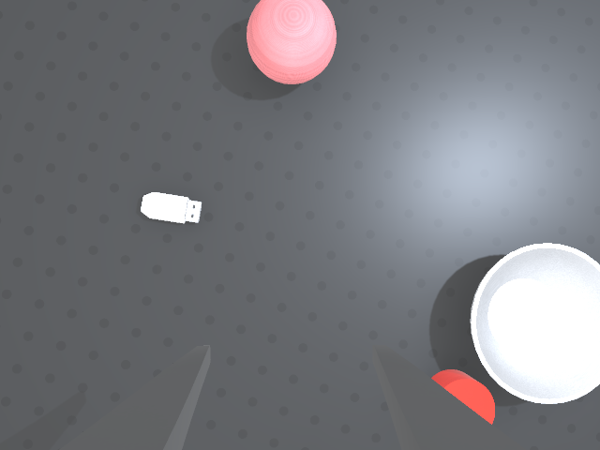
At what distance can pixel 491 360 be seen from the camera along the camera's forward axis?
0.303 metres

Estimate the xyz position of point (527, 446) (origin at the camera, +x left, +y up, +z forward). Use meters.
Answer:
(-0.157, -0.153, 0.319)

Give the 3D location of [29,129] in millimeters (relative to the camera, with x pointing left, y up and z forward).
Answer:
(180, 64, 307)

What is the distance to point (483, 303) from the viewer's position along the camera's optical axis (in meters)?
0.312

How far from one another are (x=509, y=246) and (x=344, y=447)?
0.180 meters

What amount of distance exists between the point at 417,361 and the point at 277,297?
106 mm

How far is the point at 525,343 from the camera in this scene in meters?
0.318

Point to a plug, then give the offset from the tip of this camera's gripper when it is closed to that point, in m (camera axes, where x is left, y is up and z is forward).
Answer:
[171, 207], offset (0.082, 0.046, 0.177)

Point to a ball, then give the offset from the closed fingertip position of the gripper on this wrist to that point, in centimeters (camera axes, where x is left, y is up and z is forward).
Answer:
(291, 38), offset (0.3, 14.2, 14.1)

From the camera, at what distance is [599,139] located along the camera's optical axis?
1.092 feet

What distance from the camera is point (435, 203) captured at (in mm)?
323

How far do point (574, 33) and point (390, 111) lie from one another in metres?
0.149

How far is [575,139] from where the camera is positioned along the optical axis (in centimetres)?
33.2

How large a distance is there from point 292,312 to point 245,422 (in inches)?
3.11

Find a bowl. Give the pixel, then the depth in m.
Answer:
(547, 323), 0.320 m

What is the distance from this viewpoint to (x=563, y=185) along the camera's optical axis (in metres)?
0.329

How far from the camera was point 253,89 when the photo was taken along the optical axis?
31.8 centimetres
